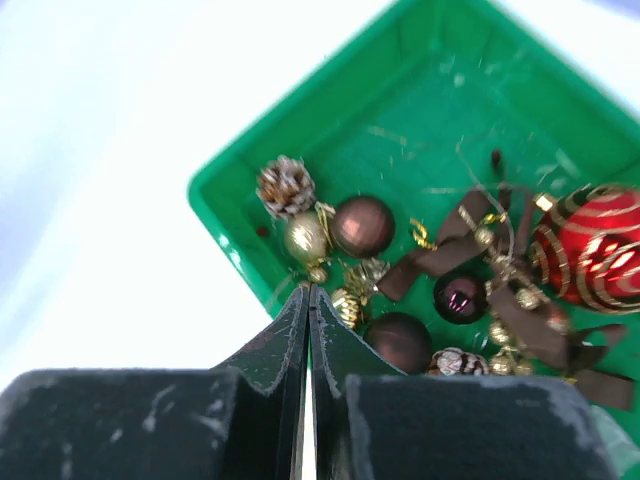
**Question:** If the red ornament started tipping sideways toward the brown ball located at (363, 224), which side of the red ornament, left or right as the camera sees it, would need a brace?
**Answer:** left

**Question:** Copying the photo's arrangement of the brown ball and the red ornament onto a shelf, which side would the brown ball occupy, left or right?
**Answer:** left

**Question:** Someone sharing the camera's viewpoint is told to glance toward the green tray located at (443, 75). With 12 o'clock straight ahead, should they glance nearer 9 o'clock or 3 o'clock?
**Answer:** 3 o'clock

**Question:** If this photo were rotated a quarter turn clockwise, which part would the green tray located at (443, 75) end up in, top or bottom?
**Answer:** bottom

